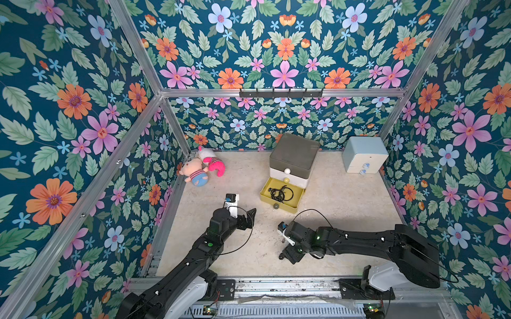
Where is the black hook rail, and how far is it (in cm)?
(272, 95), 93.6 cm
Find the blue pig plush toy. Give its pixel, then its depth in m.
(192, 167), 1.053 m
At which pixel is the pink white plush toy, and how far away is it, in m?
(209, 157), 1.066 m
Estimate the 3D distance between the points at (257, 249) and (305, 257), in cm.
21.2
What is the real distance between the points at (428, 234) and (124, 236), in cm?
126.2
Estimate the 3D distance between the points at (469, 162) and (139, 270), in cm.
134.1
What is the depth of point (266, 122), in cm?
111.0
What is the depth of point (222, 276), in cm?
78.9
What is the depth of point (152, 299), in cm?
43.4
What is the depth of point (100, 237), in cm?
65.3
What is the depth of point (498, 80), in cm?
58.5
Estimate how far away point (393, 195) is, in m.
1.079
